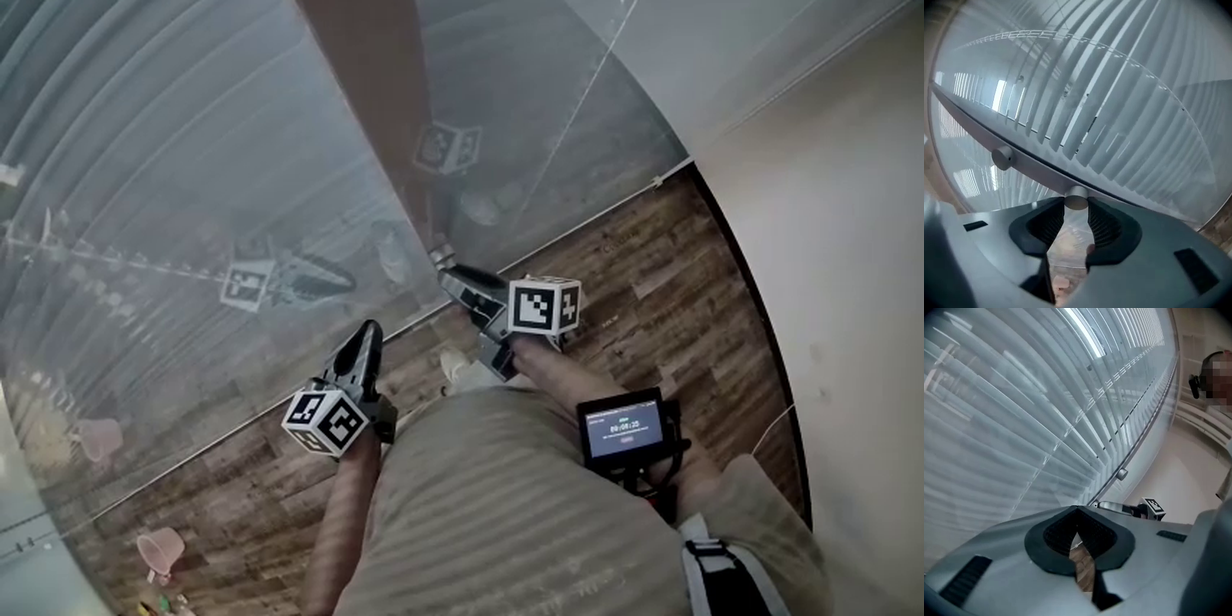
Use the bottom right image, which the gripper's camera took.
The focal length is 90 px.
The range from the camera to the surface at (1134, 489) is 1237mm.
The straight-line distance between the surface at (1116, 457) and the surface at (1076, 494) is 138mm.
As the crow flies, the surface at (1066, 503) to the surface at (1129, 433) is 241mm.
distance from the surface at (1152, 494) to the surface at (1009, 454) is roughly 1667mm
